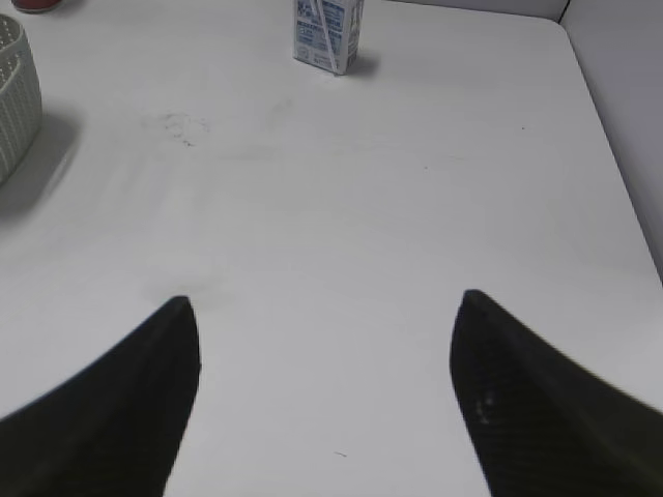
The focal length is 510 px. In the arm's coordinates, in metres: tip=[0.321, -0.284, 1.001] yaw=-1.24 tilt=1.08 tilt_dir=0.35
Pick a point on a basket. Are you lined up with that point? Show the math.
Basket: pixel (19, 90)
Where the gripper would land, going straight down: below the image
Error right in the image ≈ -0.244 m
Error up in the image ≈ 0.288 m
Image right, in the arm's axes = (cos(yaw), sin(yaw)) = (cos(-1.24), sin(-1.24)) = (0.325, -0.946)
Image up, in the arm's axes = (-sin(yaw), cos(yaw)) = (0.946, 0.325)
Move = error right × image right + error up × image up = -0.244 × (0.325, -0.946) + 0.288 × (0.946, 0.325) = (0.193, 0.324) m
New position = tip + move = (0.321, -0.284) + (0.193, 0.324) = (0.514, 0.040) m
Length of the move = √(0.193² + 0.324²) = 0.377 m
Lined up (within 0.02 m)? 0.377 ≥ 0.02, so no
